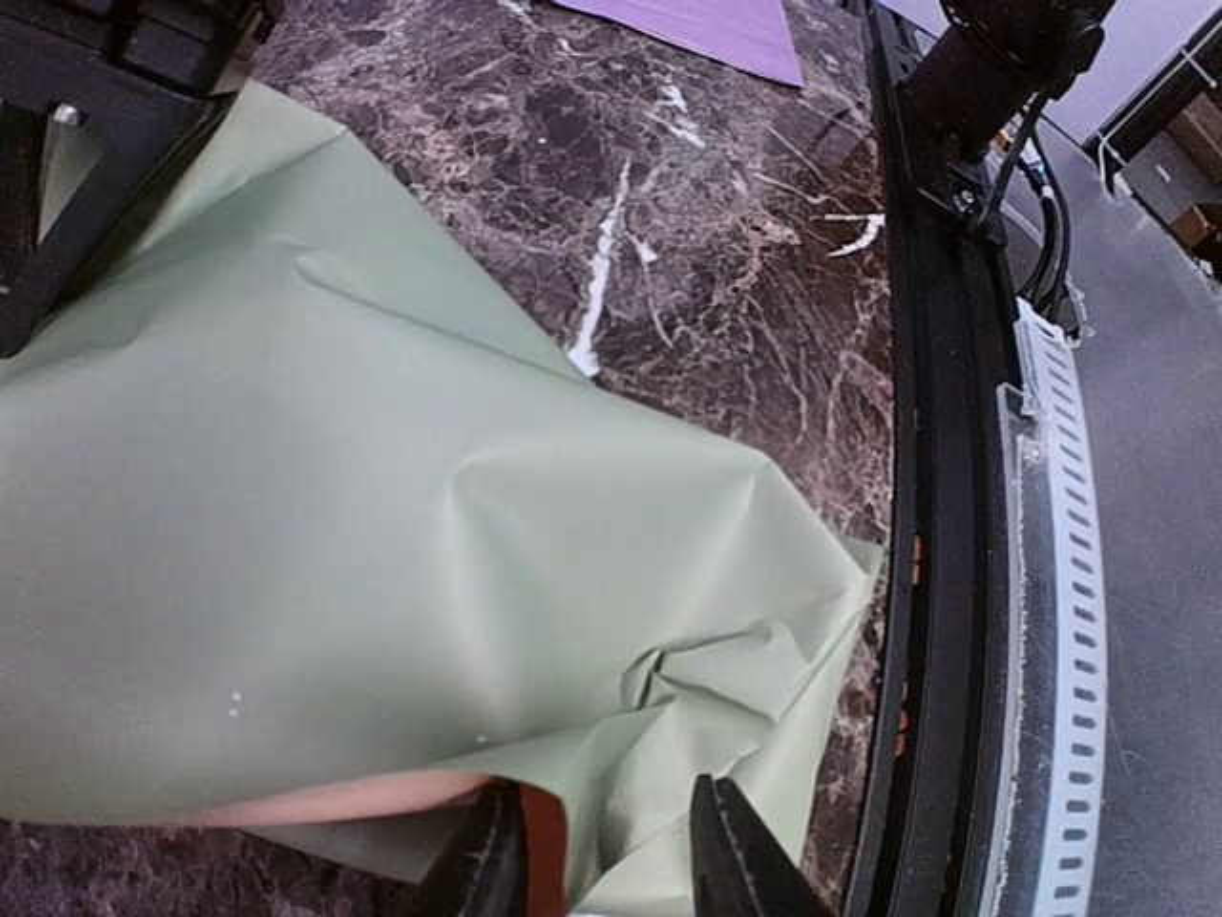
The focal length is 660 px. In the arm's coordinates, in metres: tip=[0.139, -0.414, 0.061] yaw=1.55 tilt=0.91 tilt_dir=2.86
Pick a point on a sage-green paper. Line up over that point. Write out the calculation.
Sage-green paper: pixel (333, 533)
Going straight down, the gripper lands at: (540, 791)
Gap right in the image ≈ -0.048 m
Gap up in the image ≈ 0.046 m
Image right, in the arm's axes = (cos(yaw), sin(yaw)) = (cos(1.55), sin(1.55)) = (0.021, 1.000)
Image up, in the arm's axes = (-sin(yaw), cos(yaw)) = (-1.000, 0.021)
Move = gap right * image right + gap up * image up = -0.048 * (0.021, 1.000) + 0.046 * (-1.000, 0.021) = (-0.047, -0.047) m
Target = tip + move = (0.139, -0.414) + (-0.047, -0.047) = (0.092, -0.461) m
Length of the move = sqrt((-0.047)^2 + (-0.047)^2) = 0.066 m
Lined up to begin with (within 0.02 m)? 0.066 >= 0.02, so no
